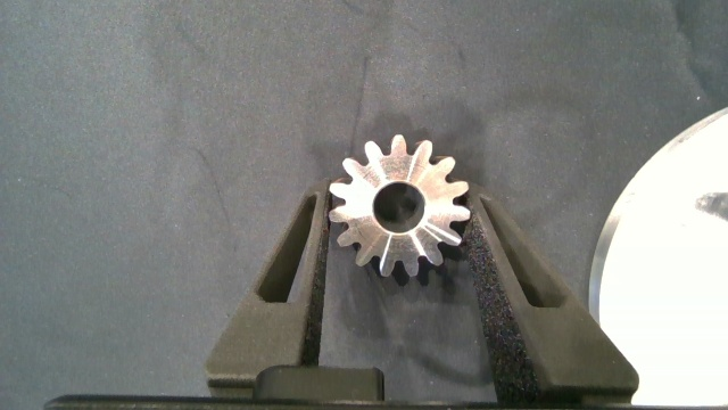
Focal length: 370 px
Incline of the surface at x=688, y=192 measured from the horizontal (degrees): 1 degree
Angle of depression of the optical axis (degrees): 82 degrees
